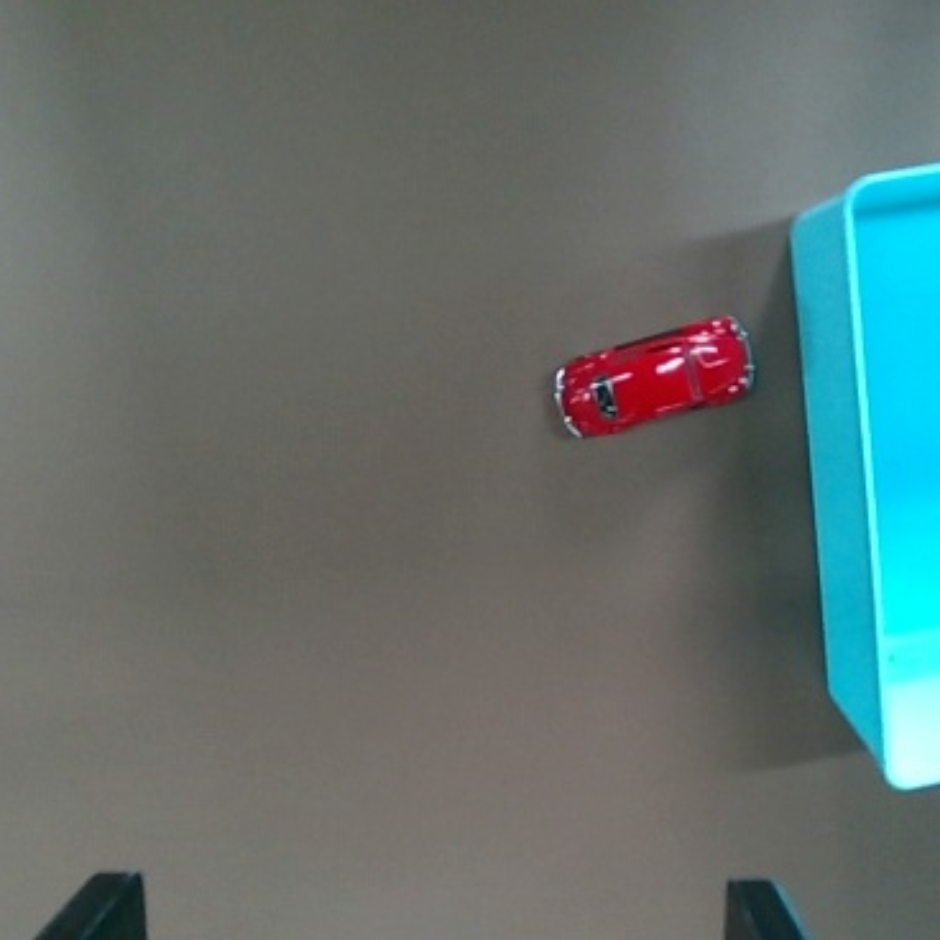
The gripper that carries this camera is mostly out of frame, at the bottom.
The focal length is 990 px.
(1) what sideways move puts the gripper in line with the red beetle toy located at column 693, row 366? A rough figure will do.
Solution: Right: 5 inches
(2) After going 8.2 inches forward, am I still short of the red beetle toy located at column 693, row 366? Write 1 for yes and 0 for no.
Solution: 1
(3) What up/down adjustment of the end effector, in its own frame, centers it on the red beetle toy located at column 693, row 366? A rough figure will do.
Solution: Up: 4 inches
